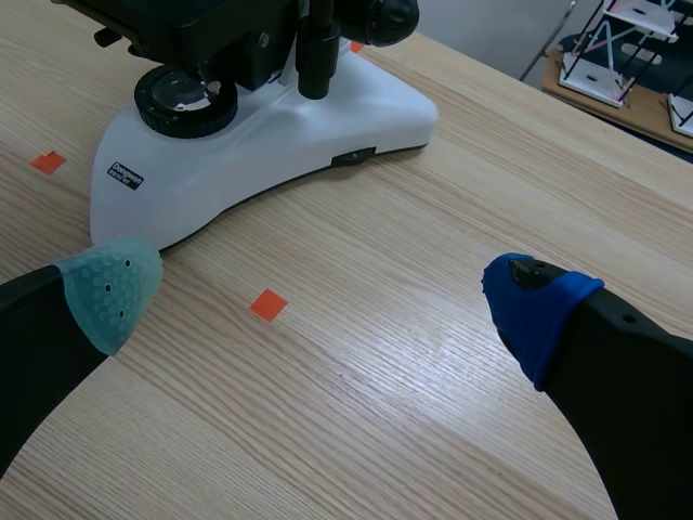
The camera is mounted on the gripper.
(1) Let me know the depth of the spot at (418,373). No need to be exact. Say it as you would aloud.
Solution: twenty-nine centimetres
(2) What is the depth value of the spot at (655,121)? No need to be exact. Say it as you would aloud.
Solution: one hundred five centimetres
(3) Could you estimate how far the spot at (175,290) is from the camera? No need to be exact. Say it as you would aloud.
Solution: thirty centimetres
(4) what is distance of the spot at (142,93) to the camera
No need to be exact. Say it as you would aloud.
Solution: twenty-seven centimetres
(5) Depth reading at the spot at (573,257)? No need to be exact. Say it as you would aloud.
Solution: thirty-seven centimetres
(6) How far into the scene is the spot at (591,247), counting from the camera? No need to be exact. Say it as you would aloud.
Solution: thirty-eight centimetres
